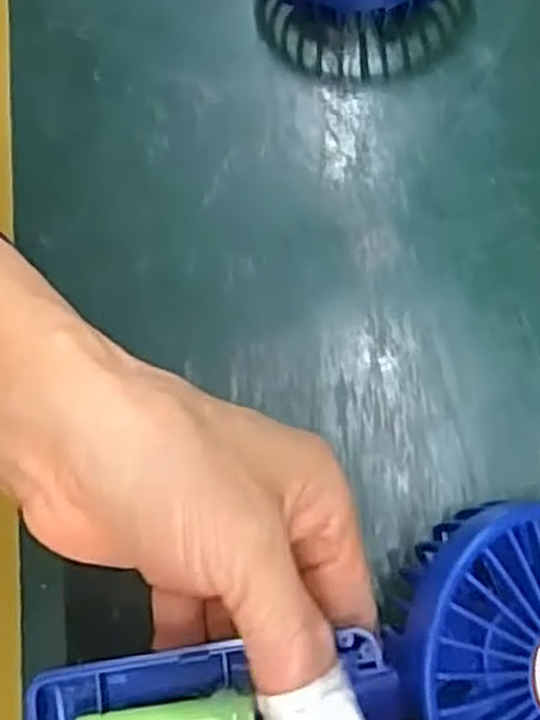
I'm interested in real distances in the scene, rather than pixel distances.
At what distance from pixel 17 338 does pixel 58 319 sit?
0.01 metres

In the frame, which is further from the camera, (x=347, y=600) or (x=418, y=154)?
(x=418, y=154)

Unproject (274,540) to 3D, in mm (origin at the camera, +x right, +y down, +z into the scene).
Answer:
(2, 41, 198)

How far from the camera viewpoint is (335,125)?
1.038ft

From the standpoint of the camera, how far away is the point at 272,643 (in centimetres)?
19.9

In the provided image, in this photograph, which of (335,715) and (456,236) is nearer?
(335,715)

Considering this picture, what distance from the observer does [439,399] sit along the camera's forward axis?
0.974 feet

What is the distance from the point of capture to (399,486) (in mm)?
292

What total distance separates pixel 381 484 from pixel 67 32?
0.22 meters

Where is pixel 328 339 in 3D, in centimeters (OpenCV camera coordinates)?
(2.2, -0.8, 30.1)

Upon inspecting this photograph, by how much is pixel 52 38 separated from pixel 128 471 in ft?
0.70

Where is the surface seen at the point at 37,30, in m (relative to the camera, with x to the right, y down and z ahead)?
(-0.098, -0.139, 0.331)

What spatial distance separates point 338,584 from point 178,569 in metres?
0.06

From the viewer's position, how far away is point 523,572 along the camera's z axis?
9.09 inches

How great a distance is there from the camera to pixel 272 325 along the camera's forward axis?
0.30 metres

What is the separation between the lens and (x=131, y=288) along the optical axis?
1.003ft

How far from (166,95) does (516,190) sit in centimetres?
14.6

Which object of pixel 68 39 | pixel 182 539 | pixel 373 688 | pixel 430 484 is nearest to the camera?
pixel 182 539

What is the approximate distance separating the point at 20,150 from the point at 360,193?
0.448 feet

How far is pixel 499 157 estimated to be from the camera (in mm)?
307

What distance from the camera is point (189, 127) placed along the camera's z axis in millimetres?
322

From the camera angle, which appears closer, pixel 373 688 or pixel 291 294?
pixel 373 688

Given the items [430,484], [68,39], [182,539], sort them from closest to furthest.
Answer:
[182,539] → [430,484] → [68,39]
